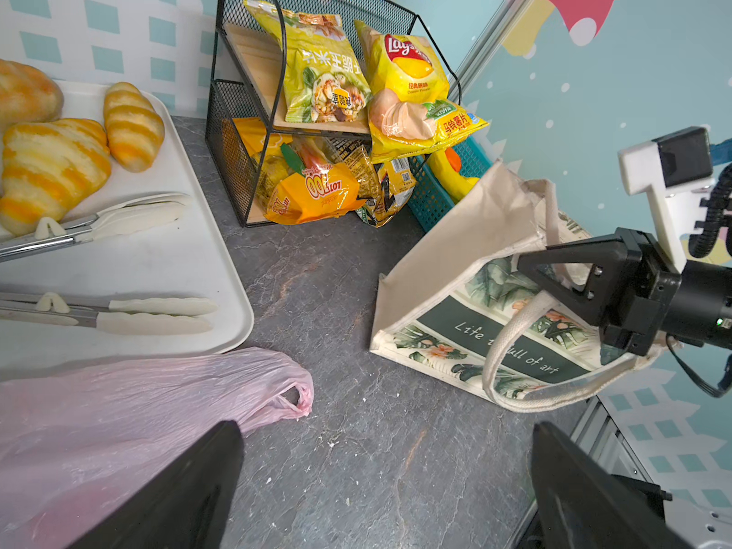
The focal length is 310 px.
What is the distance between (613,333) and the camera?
0.753 ft

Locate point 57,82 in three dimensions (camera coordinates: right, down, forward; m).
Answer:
(-0.381, -0.223, 0.397)

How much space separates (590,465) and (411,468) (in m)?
0.370

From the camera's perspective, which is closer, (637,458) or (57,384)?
(57,384)

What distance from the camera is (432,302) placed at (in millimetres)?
336

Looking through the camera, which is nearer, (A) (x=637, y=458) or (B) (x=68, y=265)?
(B) (x=68, y=265)

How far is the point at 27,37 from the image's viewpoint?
370 mm

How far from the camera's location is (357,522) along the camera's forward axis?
13.27 inches

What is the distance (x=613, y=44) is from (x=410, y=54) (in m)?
0.418

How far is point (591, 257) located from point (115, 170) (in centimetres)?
52.0

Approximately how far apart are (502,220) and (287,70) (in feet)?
0.872

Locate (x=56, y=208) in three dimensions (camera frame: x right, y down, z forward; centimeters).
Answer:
(-30.6, -6.2, 32.2)

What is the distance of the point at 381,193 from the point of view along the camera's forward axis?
20.79 inches

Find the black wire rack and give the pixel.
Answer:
(230, 142)

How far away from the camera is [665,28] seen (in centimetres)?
45.6

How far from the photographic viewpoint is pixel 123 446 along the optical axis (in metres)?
0.265

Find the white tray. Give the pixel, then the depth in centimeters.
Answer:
(177, 266), 37.0 centimeters

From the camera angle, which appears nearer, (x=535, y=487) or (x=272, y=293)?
(x=535, y=487)

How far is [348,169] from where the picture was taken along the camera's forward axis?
474mm
